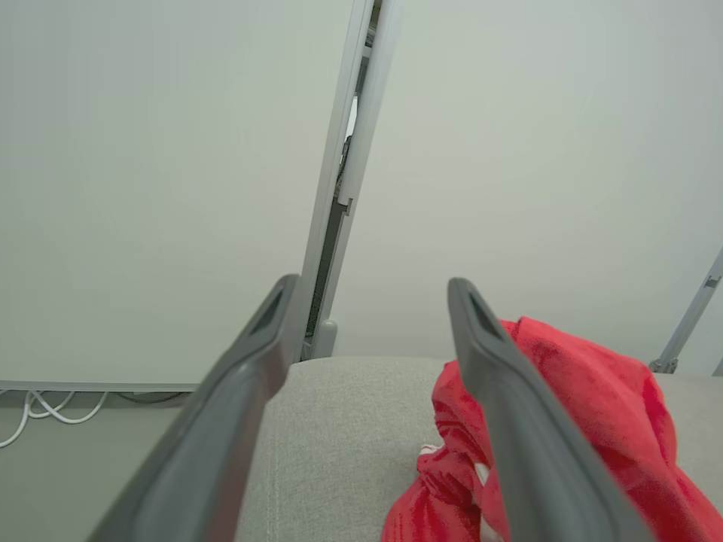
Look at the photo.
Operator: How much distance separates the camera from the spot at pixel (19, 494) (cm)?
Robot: 56.1 centimeters.
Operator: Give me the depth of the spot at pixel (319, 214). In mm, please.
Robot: 678 millimeters.
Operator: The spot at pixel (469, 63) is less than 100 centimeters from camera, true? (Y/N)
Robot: Y.
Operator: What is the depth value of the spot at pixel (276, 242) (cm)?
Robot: 67.8 centimeters.
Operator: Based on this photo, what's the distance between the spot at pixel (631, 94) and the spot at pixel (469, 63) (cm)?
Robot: 36.4 centimeters.
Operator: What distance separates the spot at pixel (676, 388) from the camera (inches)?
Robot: 21.4 inches.
